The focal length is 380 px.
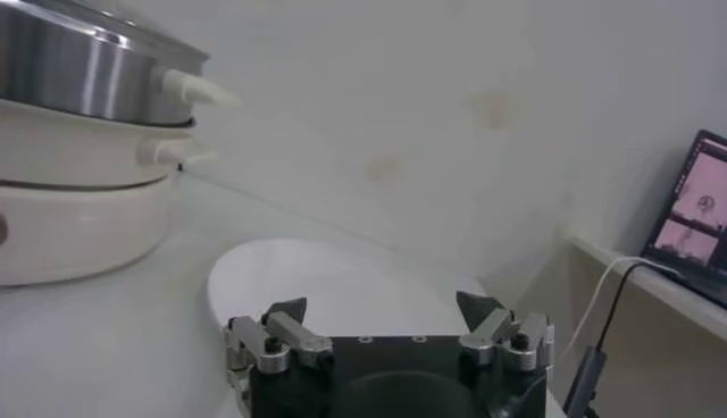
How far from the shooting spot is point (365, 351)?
0.156 m

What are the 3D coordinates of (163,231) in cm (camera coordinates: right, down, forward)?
(-22.2, 1.7, 40.7)

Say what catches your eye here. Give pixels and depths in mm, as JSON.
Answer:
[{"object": "plate", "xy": [342, 278], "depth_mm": 514}, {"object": "steamer", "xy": [78, 170], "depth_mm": 284}]

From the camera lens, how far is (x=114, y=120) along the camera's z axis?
0.927 ft

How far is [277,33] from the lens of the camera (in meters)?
0.672

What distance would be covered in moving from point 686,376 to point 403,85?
816 mm

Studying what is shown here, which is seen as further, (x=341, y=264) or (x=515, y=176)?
(x=515, y=176)

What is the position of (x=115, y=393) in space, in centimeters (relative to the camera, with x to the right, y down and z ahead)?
(-16.7, 11.8, 24.6)

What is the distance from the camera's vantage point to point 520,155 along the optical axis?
2.312ft

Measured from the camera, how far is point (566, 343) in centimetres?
73.8

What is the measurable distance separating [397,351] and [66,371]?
0.783 feet

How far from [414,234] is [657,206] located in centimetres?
48.1

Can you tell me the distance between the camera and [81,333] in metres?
0.282

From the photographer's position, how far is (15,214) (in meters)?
0.268

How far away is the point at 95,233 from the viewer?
1.037ft

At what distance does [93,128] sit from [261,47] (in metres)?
0.468

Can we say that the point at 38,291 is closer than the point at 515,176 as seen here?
Yes

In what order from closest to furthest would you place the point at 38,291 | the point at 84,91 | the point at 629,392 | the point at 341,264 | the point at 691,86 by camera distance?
1. the point at 84,91
2. the point at 38,291
3. the point at 341,264
4. the point at 691,86
5. the point at 629,392
